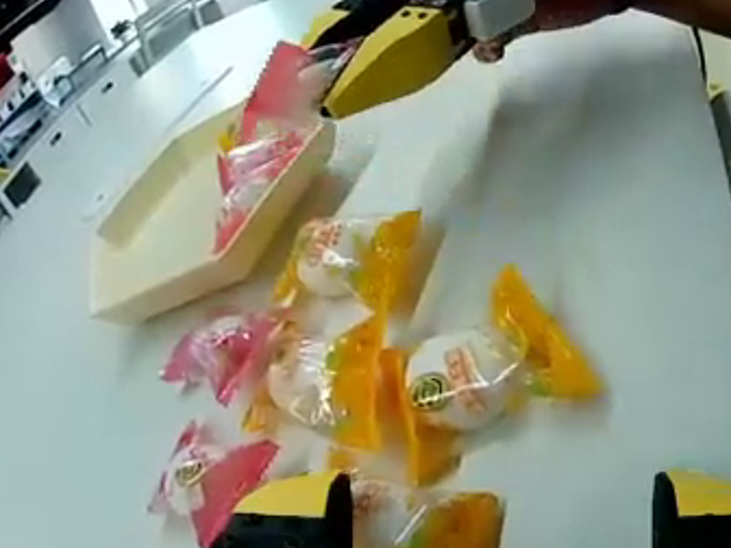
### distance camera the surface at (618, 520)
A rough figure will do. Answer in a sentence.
It's roughly 103 mm from the lens.

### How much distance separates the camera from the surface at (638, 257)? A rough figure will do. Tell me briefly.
153 mm, roughly.

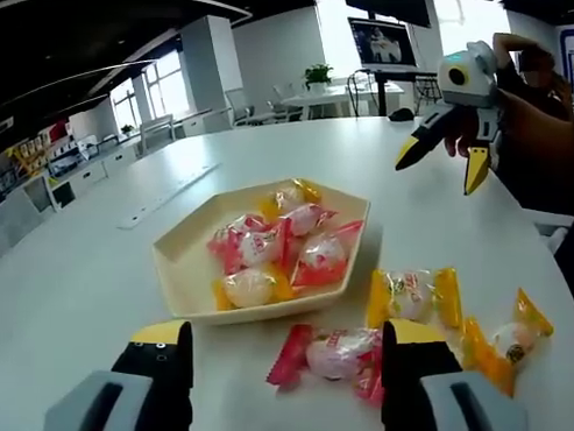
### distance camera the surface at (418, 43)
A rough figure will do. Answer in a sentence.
It's roughly 3066 mm from the lens.

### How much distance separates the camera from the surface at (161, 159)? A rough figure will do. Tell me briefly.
822 mm, roughly.

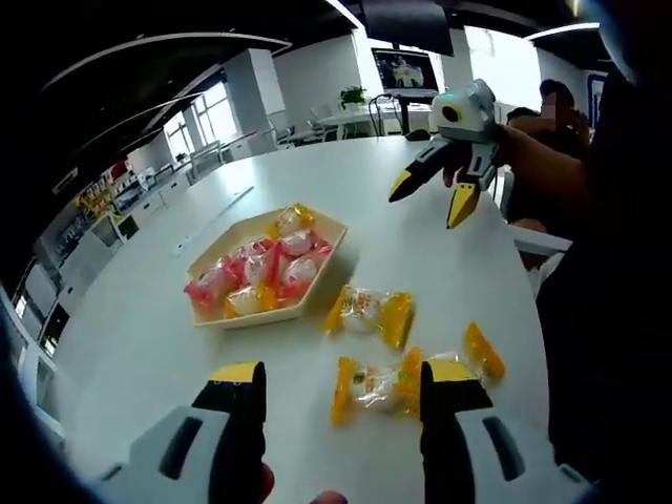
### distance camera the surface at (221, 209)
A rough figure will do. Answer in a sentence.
It's roughly 484 mm from the lens.

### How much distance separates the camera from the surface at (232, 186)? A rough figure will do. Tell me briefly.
626 mm, roughly.

